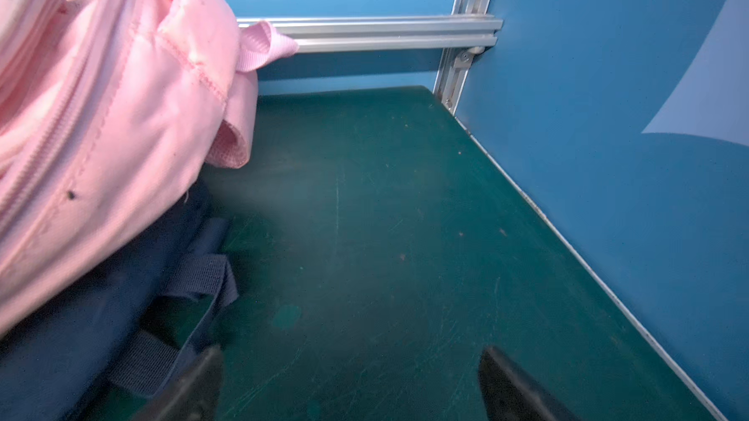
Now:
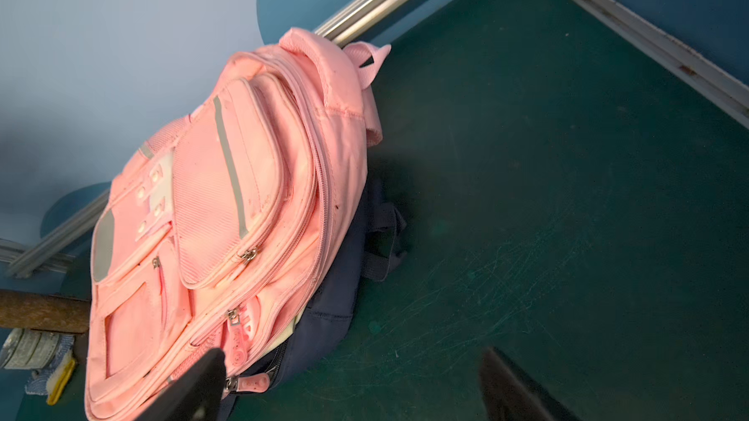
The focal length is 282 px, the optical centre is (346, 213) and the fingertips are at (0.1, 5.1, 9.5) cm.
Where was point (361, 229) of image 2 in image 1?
[148, 281]
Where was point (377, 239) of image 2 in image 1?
[176, 312]
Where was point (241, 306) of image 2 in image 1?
out of view
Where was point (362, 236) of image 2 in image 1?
[143, 296]
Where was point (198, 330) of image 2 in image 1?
out of view
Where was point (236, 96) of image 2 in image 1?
out of view
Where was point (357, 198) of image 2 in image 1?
[153, 209]
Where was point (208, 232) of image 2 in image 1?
out of view
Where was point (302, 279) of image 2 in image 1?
out of view
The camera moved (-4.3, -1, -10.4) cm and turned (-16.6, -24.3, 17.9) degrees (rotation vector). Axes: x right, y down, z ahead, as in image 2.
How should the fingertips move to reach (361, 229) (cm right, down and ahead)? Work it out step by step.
Same point in image 1: (148, 281)
Lens distortion: small
Corrected for the turn = (148, 281) rotated by (16.6, 24.3, -17.9) degrees = (308, 224)
Disparity in x = 308 − 361 = -53 px
Pixels from centre = 308 − 346 = -38 px
Depth = (focal length × move right − pixels from centre × move ahead) ÷ disparity = (282 × (-4.3) − (-38) × (-10.4)) ÷ (-53) = (-1212.6 − 395.2) ÷ (-53) = -1607.8 ÷ (-53) = 30.3 cm
Right of the camera = (x − centre x) × depth ÷ focal length = (361 − 346) × 30.3 ÷ 282 = 1.6 cm
Down from the camera = (y − centre y) × depth ÷ focal length = (229 − 213) × 30.3 ÷ 282 = 1.7 cm
From the fingertips = (right, down, depth) − fingertips = (1.6, 1.7, 30.3) − (0.1, 5.1, 9.5) = (1.5, -3.4, 20.8) cm
If I closed now, would that point be between the fingertips? no
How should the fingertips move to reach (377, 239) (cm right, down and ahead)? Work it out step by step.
Same point in image 1: (176, 312)
Lens distortion: small
Corrected for the turn = (176, 312) rotated by (16.6, 24.3, -17.9) degrees = (336, 242)
Disparity in x = 336 − 377 = -41 px
Pixels from centre = 336 − 346 = -10 px
Depth = (focal length × move right − pixels from centre × move ahead) ÷ disparity = (282 × (-4.3) − (-10) × (-10.4)) ÷ (-41) = (-1212.6 − 104) ÷ (-41) = -1316.6 ÷ (-41) = 32.1 cm
Right of the camera ≈ 3.6 cm
Down from the camera ≈ 2.8 cm
From the fingertips = (right, down, depth) − fingertips = (3.6, 2.8, 32.1) − (0.1, 5.1, 9.5) = (3.5, -2.3, 22.6) cm
If I closed now, would that point be between the fingertips? no
